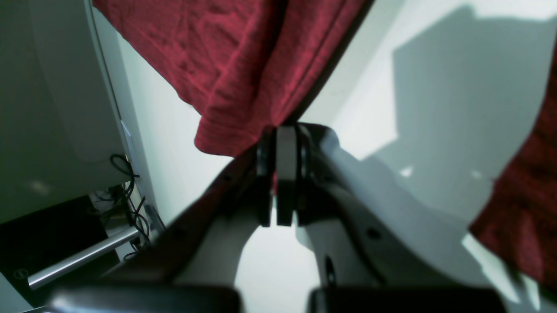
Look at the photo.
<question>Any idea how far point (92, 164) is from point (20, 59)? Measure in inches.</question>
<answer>I get 10.6 inches.</answer>
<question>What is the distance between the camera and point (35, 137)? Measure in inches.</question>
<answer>Close to 19.9 inches.</answer>
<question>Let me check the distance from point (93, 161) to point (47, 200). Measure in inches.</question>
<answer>Looks like 5.6 inches.</answer>
